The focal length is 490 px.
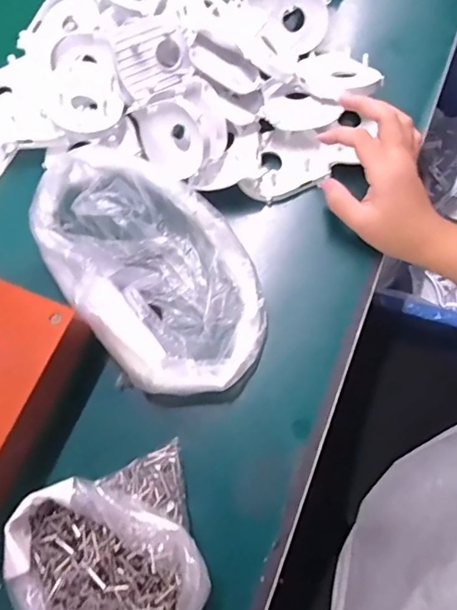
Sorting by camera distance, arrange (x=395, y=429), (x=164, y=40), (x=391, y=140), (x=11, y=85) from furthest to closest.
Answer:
(x=395, y=429), (x=11, y=85), (x=164, y=40), (x=391, y=140)

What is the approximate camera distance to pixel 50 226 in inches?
15.97

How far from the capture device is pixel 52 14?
1.521 feet

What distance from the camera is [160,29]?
0.40m

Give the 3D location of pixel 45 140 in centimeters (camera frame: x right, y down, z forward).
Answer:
(-15.8, -14.6, 42.4)

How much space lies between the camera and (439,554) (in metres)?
0.29

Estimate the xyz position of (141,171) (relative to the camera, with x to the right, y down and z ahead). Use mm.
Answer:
(-71, -113, 402)

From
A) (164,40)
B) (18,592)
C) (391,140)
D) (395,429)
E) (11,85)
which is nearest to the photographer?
(18,592)

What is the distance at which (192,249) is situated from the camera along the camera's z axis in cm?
42.2

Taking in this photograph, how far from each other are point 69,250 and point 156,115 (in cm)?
13.3

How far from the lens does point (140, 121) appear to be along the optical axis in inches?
16.52

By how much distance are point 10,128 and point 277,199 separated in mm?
241

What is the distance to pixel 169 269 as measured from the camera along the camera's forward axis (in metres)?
0.42

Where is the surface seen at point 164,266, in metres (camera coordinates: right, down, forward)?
(-0.053, -0.035, 0.418)

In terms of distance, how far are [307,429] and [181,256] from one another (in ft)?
0.55

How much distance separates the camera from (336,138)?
37.7 cm

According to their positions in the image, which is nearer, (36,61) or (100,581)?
(100,581)

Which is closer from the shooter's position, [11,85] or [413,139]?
[413,139]

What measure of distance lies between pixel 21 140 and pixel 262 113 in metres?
0.21

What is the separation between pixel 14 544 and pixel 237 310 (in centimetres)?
20.2

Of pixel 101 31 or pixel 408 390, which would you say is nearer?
pixel 101 31

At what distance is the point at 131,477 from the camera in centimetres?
35.8

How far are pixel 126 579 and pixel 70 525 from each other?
0.160ft
